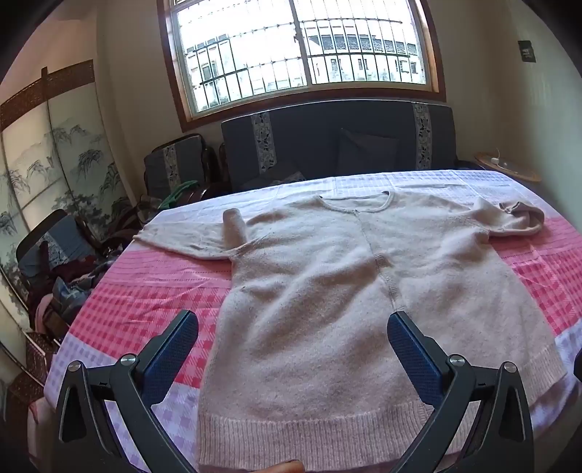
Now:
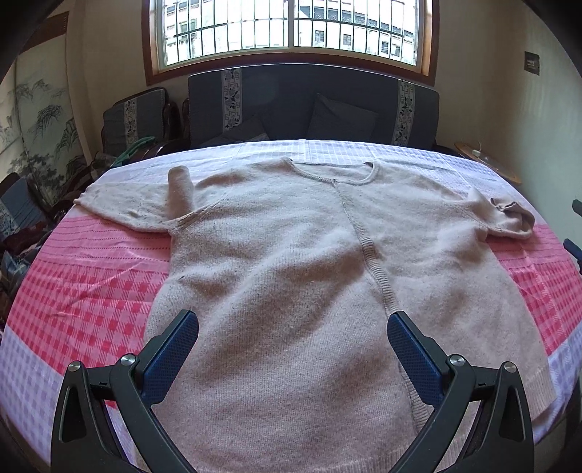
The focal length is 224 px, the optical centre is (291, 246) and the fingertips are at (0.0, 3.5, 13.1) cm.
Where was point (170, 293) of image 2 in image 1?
[235, 298]
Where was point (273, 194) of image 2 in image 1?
[308, 226]
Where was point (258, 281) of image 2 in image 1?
[299, 286]
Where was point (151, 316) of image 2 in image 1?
[220, 316]
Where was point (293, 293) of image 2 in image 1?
[323, 293]
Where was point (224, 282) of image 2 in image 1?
[274, 290]
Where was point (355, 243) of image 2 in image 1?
[370, 257]
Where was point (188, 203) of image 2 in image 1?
[242, 237]
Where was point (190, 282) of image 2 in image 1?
[249, 290]
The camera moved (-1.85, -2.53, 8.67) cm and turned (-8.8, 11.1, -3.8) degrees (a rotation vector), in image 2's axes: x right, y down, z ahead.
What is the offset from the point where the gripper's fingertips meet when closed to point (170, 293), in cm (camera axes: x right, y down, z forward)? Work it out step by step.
In image 1: (235, 298)
Lens distortion: too large to triangulate
Depth ≈ 18.3 cm
Right of the camera ≈ -11.2 cm
Down from the camera ≈ 4.4 cm
From the fingertips = (right, down, depth) − fingertips = (-11.2, 4.4, 18.3) − (0.0, 3.5, 13.1) = (-11.2, 0.9, 5.2) cm
Between the fingers? no
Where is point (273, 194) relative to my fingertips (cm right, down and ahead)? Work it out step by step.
In image 1: (308, 226)
Lens distortion: small
Corrected for the turn = (308, 226) rotated by (8.8, -11.1, 3.8) degrees = (267, 190)
Parallax in x = 267 − 273 = -6 px, too small to triangulate
Depth ≈ 32.7 cm
Right of the camera = (x − centre x) × depth / focal length = (273 − 291) × 32.7 / 224 = -2.6 cm
Down from the camera = (y − centre y) × depth / focal length = (194 − 246) × 32.7 / 224 = -7.6 cm
From the fingertips = (right, down, depth) − fingertips = (-2.6, -7.6, 32.7) − (0.0, 3.5, 13.1) = (-2.6, -11.1, 19.6) cm
Between the fingers? no
